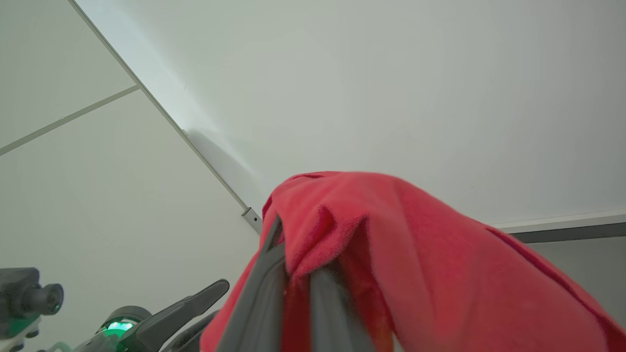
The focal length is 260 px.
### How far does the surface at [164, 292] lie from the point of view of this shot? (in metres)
I'd estimate 0.575 metres.

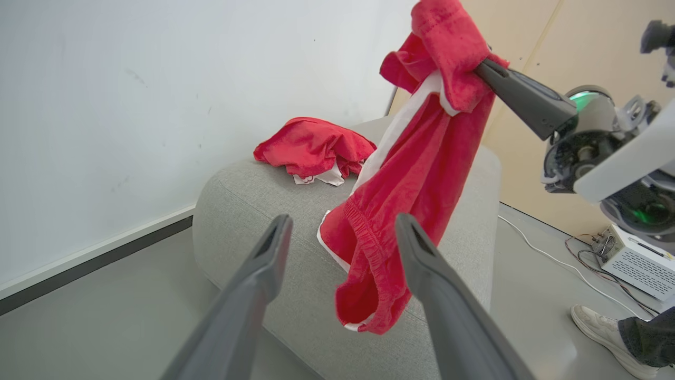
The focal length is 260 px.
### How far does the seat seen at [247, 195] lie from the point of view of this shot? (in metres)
I'd estimate 0.457 metres.

